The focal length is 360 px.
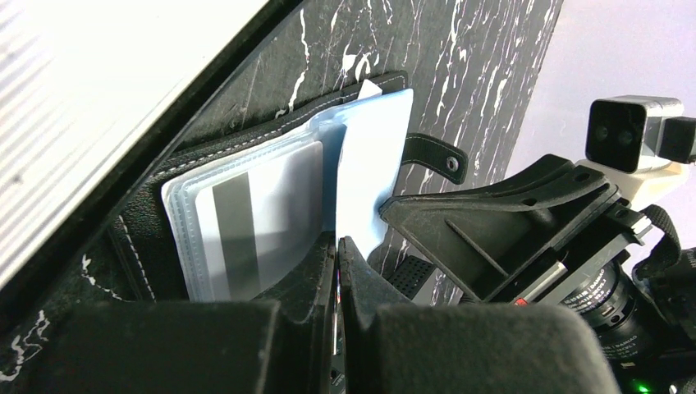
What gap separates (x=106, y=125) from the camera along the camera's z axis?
8.3 centimetres

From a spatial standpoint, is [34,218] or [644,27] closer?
[34,218]

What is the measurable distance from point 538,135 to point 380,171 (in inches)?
21.77

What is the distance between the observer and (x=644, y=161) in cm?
20.6

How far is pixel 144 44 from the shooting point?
0.084 meters

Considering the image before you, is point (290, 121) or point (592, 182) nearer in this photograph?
point (290, 121)

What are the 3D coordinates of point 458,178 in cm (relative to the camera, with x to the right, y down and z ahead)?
(6.9, -1.3, 20.9)

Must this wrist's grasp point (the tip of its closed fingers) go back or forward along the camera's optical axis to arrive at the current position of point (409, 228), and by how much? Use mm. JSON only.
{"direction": "forward", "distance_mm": 54}

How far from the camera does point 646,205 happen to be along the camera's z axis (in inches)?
7.96

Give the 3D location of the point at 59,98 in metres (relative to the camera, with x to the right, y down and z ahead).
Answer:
(-0.060, -0.022, 0.074)

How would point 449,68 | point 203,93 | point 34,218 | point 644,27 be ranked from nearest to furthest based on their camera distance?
point 34,218, point 203,93, point 449,68, point 644,27

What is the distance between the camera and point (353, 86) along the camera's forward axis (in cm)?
16.2

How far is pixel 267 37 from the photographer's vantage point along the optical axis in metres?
0.113

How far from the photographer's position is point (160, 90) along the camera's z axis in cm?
9.0

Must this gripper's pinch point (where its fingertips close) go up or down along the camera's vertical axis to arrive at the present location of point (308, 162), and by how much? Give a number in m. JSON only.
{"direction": "up", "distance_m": 0.033}

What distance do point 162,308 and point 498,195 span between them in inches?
8.05

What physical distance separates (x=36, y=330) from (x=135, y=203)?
3.7 centimetres

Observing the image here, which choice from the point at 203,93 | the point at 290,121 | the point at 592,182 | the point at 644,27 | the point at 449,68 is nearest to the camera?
the point at 203,93

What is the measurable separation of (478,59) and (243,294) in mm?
280

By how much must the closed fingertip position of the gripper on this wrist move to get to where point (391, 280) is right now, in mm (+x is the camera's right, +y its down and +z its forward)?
(42, 45, 128)

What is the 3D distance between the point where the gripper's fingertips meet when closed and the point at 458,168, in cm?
9.8

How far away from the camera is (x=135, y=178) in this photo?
90 millimetres

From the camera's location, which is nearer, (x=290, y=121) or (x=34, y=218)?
(x=34, y=218)

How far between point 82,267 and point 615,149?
0.908 ft

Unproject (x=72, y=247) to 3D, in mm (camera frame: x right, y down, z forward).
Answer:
(-65, 11, 84)

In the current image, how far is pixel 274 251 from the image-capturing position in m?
0.138
